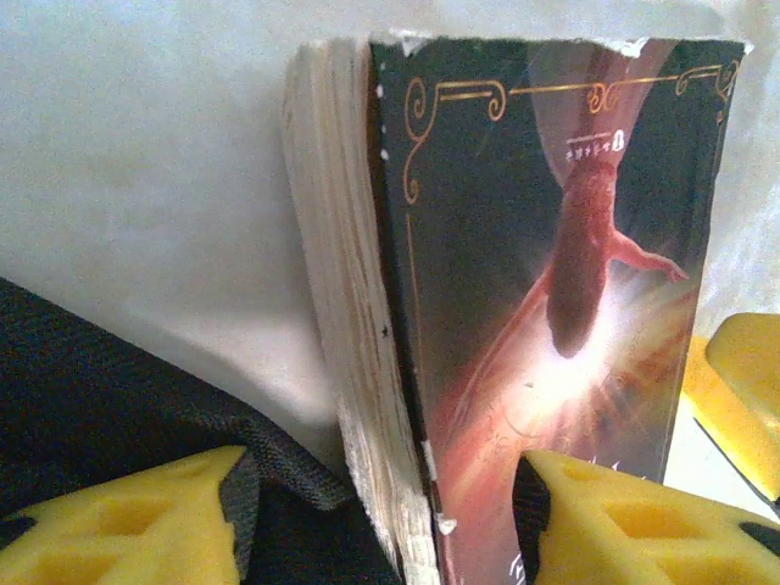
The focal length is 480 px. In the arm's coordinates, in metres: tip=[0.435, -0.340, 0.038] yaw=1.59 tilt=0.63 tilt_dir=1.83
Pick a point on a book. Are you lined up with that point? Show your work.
Book: at (535, 244)
Spot straight below the gripper: (377, 463)
Offset right in the picture: about 0.039 m
Offset up in the picture: about 0.040 m
Picture right, in the arm's axes = (cos(yaw), sin(yaw)) = (cos(1.59), sin(1.59)) = (-0.019, 1.000)
Picture up, in the arm's axes = (-sin(yaw), cos(yaw)) = (-1.000, -0.019)
Move = offset right * picture right + offset up * picture up = 0.039 * (-0.019, 1.000) + 0.040 * (-1.000, -0.019) = (-0.041, 0.038) m
Target = tip + move = (0.435, -0.340) + (-0.041, 0.038) = (0.394, -0.302) m
Distance to move = sqrt((-0.041)^2 + 0.038^2) = 0.056 m
Lined up (within 0.02 m)? 0.056 >= 0.02, so no
